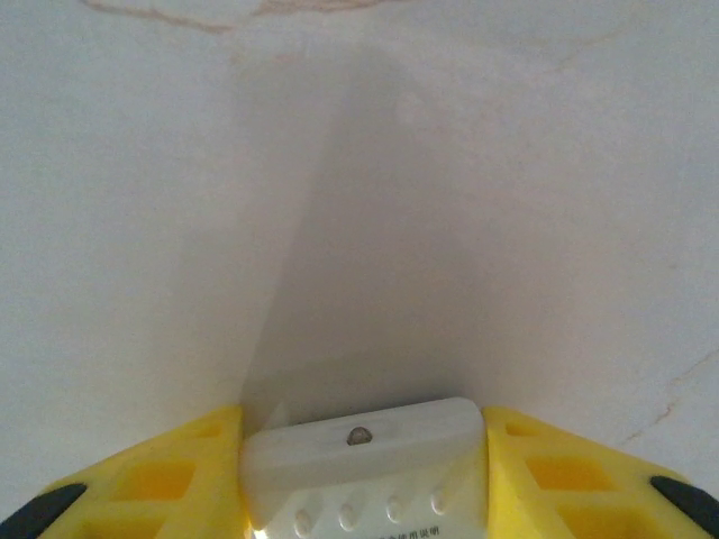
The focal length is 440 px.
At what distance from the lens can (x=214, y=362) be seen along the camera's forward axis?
8.7cm

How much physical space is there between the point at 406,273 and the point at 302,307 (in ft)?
0.068

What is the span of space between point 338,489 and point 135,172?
0.212ft

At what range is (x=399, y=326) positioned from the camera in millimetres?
88

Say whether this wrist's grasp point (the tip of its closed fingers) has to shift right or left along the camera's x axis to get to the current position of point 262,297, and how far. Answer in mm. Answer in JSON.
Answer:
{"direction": "left", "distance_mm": 20}

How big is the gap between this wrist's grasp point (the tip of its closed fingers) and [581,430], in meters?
0.050

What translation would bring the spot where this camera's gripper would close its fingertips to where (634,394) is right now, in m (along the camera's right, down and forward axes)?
(0.061, -0.006, 0.006)

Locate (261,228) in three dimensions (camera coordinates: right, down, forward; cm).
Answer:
(-1.8, -0.7, 7.9)

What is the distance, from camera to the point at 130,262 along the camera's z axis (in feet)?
0.257

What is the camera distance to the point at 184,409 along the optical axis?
8.9 cm

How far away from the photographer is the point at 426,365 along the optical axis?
9.1cm

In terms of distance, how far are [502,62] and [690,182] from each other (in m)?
0.045

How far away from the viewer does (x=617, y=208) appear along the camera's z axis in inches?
3.32

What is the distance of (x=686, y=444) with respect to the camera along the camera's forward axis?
10.6 cm

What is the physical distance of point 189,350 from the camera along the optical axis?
0.279ft

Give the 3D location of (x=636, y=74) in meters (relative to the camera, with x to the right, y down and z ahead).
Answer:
(0.048, -0.034, 0.076)

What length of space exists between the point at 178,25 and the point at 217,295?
45 millimetres

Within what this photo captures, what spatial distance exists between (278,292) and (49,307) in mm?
41

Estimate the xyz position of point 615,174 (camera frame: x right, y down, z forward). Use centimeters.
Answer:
(4.8, -1.8, 8.2)

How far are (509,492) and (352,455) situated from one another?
0.094ft

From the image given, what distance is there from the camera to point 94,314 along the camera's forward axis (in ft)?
0.266
